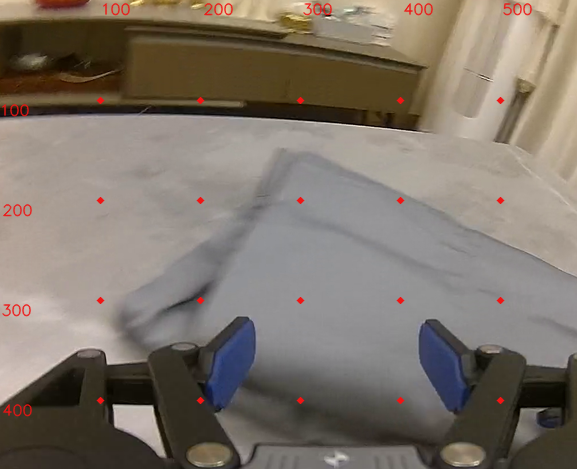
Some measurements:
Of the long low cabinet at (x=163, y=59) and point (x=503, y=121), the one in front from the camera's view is the long low cabinet at (x=163, y=59).
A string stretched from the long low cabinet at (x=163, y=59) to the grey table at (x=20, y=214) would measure 1.2 metres.
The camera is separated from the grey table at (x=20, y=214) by 0.3 metres.
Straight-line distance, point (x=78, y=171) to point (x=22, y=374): 0.2 metres.
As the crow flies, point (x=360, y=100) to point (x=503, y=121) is 0.8 metres.
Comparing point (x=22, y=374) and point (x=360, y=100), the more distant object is point (x=360, y=100).
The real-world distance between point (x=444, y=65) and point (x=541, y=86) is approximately 0.5 metres.
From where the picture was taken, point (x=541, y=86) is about 1.7 metres away.
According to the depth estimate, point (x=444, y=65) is 1.9 metres from the camera.
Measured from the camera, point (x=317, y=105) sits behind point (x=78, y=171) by 1.3 metres.
